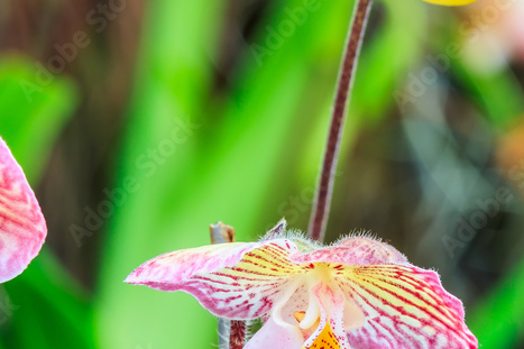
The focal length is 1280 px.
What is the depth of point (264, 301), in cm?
20.1
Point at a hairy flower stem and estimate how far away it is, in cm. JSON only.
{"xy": [343, 92], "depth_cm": 19.5}
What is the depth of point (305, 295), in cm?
20.5
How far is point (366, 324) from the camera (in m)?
0.20
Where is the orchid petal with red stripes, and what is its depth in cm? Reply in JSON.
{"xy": [228, 275], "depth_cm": 19.5}
